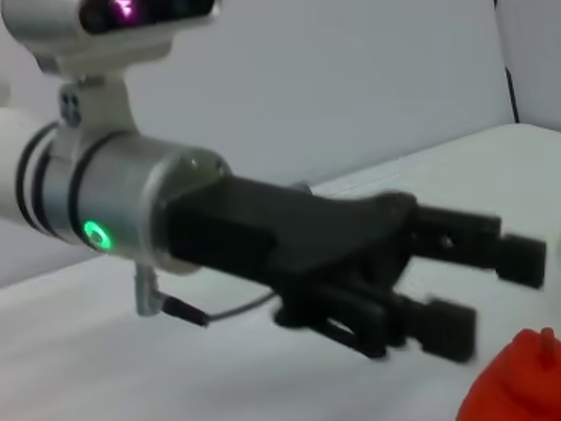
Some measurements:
[request] what depth is the spot at pixel (6, 168) at
(in millimeters)
[reply] about 429 mm
[request] distance camera the spot at pixel (256, 3)
(in millimeters)
[reply] about 819 mm
[request] How far back from the spot at pixel (347, 271) is the spot at pixel (258, 388) along the optical axis (millimeters)?
[reply] about 174 mm
[request] How far is the spot at pixel (340, 17) from me, looking through this camera (millimeters)?
[reply] about 842 mm
[request] Estimate, in the real 3D scene, the distance from the spot at pixel (560, 412) to the spot at pixel (347, 271). (in millimeters)
[reply] about 93 mm
